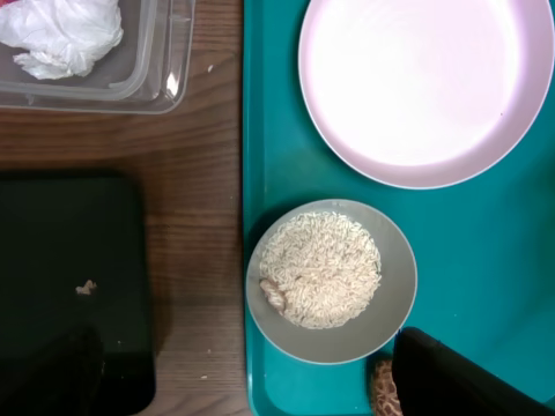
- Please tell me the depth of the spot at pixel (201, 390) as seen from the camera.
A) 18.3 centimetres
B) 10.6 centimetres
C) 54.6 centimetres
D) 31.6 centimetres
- D
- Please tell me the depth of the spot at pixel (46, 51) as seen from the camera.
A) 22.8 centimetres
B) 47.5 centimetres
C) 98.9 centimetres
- A
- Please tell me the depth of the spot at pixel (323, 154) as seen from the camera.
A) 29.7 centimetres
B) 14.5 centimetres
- A
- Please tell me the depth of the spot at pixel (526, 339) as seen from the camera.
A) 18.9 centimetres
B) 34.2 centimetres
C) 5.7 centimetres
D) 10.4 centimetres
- B
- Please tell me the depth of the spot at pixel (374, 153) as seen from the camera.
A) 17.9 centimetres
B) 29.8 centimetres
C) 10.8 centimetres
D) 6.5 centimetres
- B
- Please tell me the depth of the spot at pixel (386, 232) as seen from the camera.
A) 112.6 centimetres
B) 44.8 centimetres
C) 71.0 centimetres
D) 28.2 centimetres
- D
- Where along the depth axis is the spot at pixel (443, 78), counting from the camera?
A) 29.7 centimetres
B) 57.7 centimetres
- A
